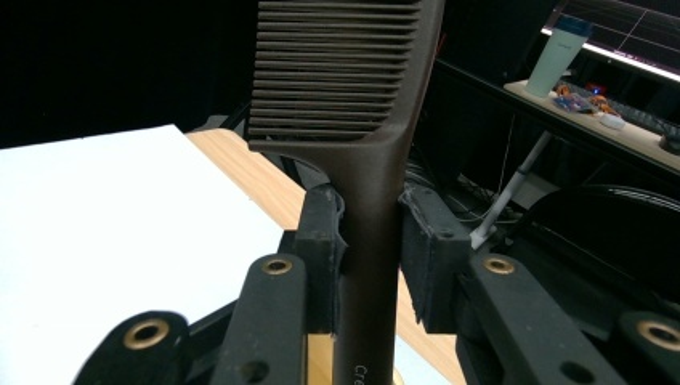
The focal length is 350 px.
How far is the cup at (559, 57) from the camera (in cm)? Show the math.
Real span ≈ 7.5 cm
Endpoints: (544, 50), (570, 63)
Apparent span = √((570 - 544)² + (63 - 50)²) = 29 px
Depth = focal length · real span / apparent span = 350 · 7.5 / 29 = 90.5 cm
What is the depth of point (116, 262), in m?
0.318
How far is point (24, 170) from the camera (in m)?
0.375
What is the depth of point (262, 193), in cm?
46.8
